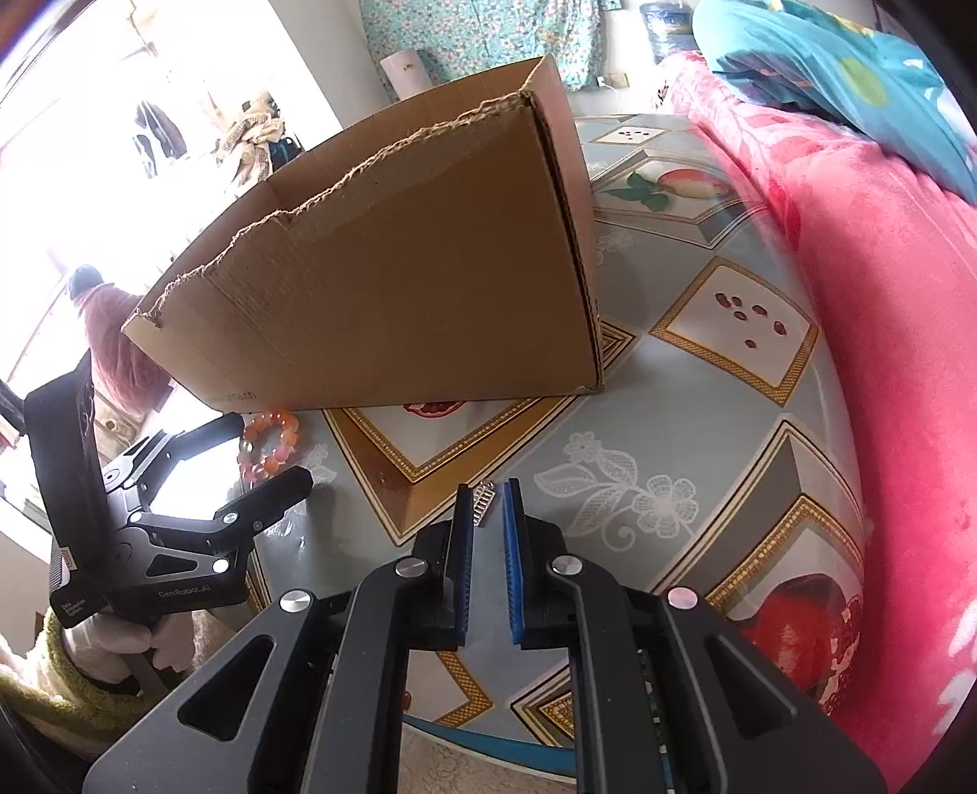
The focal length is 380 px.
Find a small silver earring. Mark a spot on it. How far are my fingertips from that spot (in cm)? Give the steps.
Where the fingertips would meet: pixel (487, 508), depth ≈ 12.9 cm
Small silver earring: pixel (483, 502), depth ≈ 14.0 cm
Ahead = object depth − fingertip depth = 14.0 − 12.9 = 1.1 cm
Right of the fingertips ≈ -0.1 cm
Down from the fingertips ≈ 0.1 cm
Total distance = √(ahead² + right² + down²) = √(1.1² + (-0.1)² + 0.1²) = 1.1 cm
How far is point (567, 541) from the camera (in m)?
0.121
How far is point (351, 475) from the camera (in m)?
0.171
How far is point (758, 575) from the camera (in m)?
0.083
